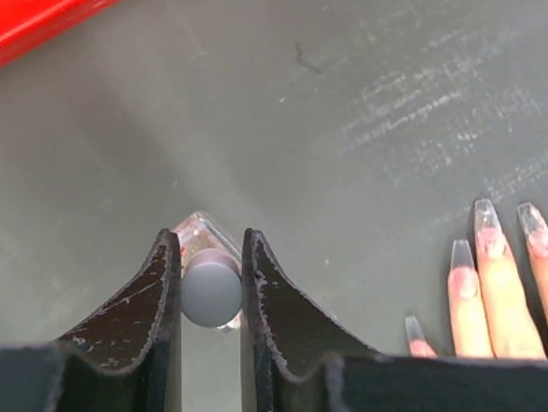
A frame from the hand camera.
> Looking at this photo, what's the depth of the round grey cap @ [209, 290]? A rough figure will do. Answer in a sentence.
Its depth is about 10 cm.
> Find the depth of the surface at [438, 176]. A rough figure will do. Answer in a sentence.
It's about 23 cm away.
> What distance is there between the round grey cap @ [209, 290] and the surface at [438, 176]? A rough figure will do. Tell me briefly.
Best guess: 15 cm.
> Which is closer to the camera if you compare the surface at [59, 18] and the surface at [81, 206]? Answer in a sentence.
I'd say the surface at [59, 18].
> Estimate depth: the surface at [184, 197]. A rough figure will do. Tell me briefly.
Roughly 23 cm from the viewpoint.
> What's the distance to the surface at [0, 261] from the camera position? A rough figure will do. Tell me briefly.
Depth: 24 cm.
